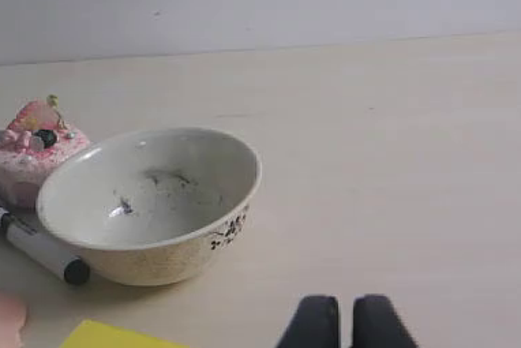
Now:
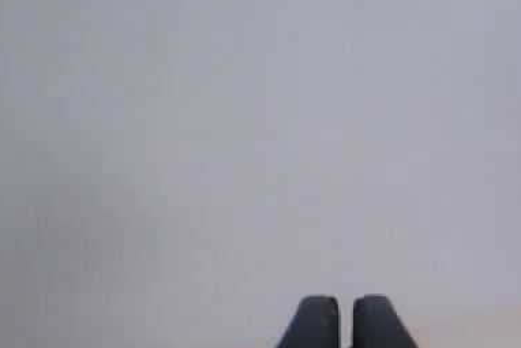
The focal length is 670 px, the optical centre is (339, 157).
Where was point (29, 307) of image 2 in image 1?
out of view
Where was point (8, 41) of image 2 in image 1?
out of view
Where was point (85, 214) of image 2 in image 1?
out of view
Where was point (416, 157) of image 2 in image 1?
out of view
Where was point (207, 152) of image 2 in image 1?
out of view
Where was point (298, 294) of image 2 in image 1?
out of view
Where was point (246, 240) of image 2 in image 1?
out of view
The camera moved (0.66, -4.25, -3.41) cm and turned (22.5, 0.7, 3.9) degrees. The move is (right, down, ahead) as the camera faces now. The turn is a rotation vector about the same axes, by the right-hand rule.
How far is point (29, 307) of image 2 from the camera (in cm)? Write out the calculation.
Match in image 1: out of view, so can't triangulate
Depth ~ 70.2 cm
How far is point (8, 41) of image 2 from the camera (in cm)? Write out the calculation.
Match in image 1: out of view, so can't triangulate
Depth ~ 63.7 cm
